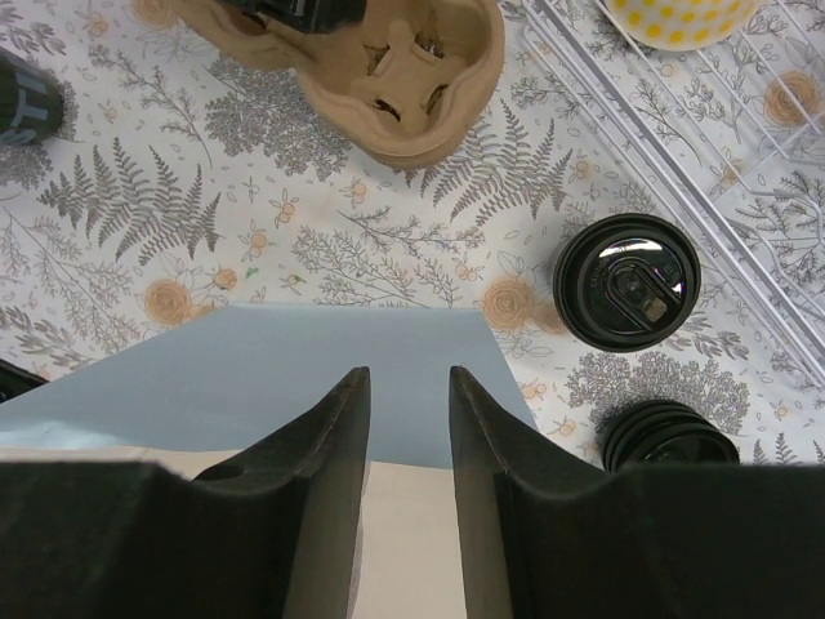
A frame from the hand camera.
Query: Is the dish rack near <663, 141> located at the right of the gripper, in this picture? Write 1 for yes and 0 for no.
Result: 1
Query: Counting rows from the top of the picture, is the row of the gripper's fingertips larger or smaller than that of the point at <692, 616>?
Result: smaller
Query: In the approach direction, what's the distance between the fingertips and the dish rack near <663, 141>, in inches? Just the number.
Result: 10.9
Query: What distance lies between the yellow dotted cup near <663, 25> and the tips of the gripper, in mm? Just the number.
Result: 343
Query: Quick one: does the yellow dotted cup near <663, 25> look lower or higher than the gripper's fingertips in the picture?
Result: higher
